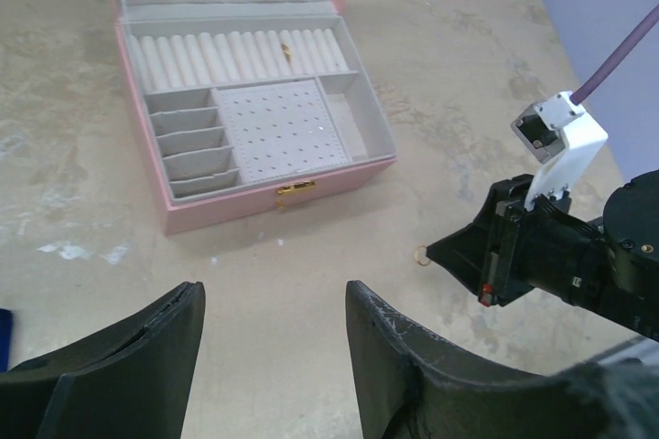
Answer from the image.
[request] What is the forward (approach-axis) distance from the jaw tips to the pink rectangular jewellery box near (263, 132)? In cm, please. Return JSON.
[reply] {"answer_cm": 21.7}
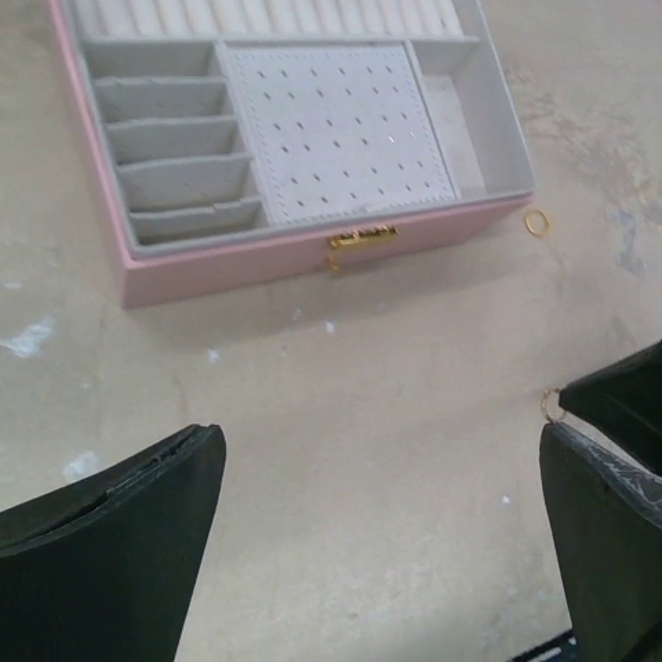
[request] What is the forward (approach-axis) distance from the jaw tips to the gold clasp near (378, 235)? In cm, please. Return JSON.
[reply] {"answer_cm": 16.5}
